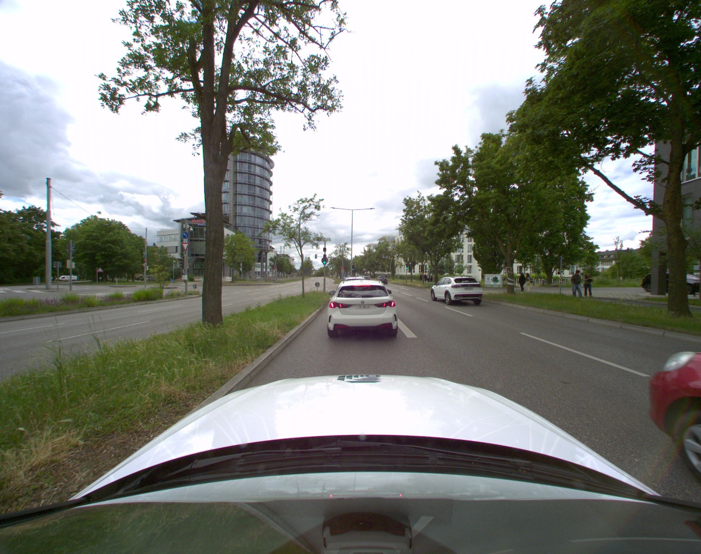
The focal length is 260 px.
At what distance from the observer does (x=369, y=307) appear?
20.9 feet

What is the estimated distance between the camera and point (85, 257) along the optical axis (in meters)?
46.4

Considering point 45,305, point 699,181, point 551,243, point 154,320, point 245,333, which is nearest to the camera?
point 245,333

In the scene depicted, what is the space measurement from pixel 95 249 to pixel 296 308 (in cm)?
5561

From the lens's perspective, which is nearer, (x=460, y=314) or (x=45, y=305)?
(x=460, y=314)

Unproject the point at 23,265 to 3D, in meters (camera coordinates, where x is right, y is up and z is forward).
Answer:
(-67.32, 2.06, 53.29)

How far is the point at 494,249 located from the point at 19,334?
114 ft

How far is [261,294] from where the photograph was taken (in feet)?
84.7

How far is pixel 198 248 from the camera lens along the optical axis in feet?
212

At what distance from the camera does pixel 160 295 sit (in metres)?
19.1

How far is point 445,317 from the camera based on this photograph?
31.4 feet

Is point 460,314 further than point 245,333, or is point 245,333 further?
point 460,314

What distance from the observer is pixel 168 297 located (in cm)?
1934

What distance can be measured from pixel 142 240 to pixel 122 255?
8403 mm

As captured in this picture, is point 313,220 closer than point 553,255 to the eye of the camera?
Yes

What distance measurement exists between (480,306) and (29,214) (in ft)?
290

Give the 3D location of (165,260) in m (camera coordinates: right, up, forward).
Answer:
(-36.44, 2.77, 50.21)

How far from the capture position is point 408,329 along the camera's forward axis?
24.8 ft

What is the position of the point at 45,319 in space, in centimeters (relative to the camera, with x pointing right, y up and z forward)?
(-1295, -181, 1096)

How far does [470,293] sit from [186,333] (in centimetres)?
1149

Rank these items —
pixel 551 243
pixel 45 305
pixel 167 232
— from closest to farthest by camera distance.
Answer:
pixel 45 305
pixel 551 243
pixel 167 232

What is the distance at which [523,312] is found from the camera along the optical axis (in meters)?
10.5

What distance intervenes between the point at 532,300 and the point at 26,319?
885 inches
